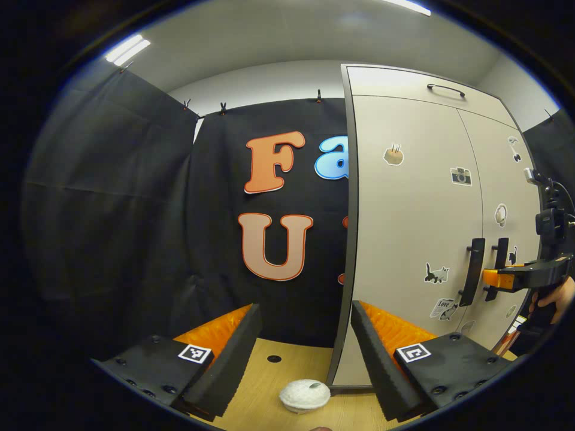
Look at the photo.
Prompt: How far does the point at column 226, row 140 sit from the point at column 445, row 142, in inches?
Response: About 37.5 inches.

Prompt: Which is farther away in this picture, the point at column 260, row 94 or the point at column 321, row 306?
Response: The point at column 260, row 94.

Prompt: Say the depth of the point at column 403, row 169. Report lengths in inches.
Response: About 11.2 inches.

